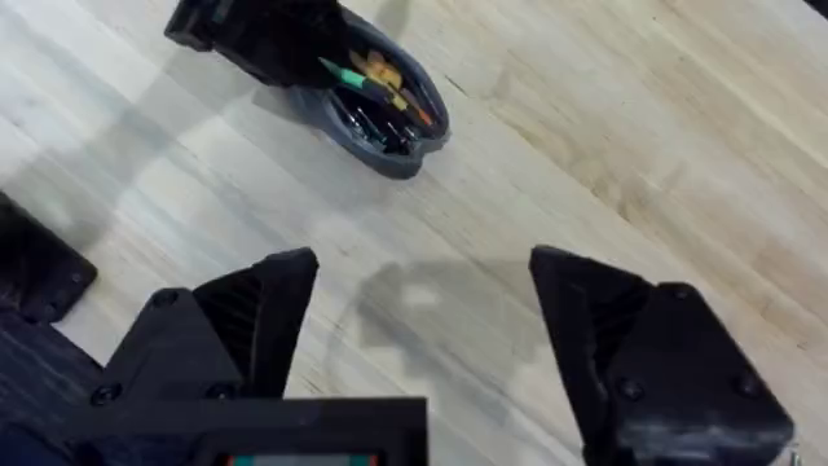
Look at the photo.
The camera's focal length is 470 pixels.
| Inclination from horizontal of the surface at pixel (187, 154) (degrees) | 0 |
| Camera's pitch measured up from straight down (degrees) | 2 |
